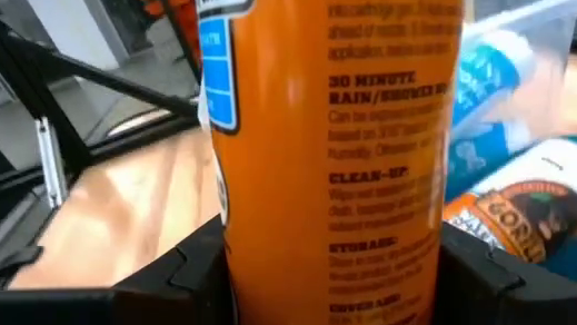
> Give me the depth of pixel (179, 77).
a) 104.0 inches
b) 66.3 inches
a
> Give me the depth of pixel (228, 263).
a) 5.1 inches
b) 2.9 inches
b
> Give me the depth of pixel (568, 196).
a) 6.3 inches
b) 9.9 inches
a
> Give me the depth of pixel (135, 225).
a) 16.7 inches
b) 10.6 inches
a
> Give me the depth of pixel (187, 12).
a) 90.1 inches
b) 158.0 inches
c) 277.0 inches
a
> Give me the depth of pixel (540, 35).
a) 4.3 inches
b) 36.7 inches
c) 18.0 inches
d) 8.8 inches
d
